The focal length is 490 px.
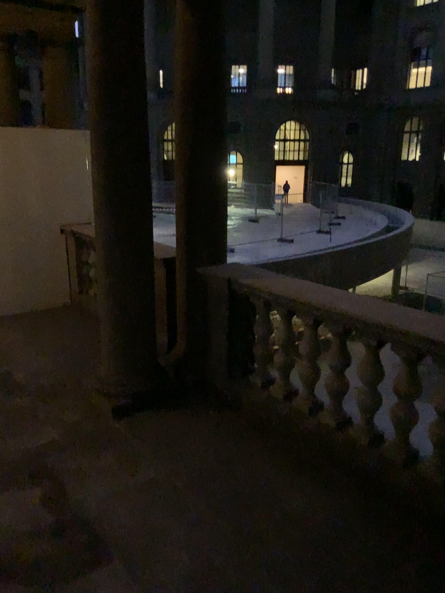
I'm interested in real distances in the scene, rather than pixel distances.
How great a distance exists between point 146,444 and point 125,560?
94 centimetres

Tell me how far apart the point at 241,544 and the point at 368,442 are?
93 centimetres

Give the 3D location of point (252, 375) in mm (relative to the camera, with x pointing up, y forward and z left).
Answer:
(-611, 3521, -222)

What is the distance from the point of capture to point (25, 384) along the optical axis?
3.98m

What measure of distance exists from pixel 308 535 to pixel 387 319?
113cm

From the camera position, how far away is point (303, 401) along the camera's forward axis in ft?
10.3

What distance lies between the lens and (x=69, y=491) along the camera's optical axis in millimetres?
2707

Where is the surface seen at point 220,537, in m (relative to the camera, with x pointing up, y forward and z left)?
(-1.20, 2.39, 0.01)

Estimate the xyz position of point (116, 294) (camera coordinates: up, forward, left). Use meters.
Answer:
(-0.03, 3.44, 0.74)

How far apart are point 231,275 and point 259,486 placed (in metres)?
1.40

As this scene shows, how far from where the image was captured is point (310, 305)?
291cm

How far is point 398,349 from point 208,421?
149 centimetres

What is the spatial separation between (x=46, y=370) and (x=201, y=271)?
1640mm

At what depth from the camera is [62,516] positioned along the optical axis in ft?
8.25

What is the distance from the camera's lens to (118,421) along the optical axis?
3432 mm

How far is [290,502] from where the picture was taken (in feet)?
8.63

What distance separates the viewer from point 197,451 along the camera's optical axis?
3086mm

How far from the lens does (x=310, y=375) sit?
3.08 meters
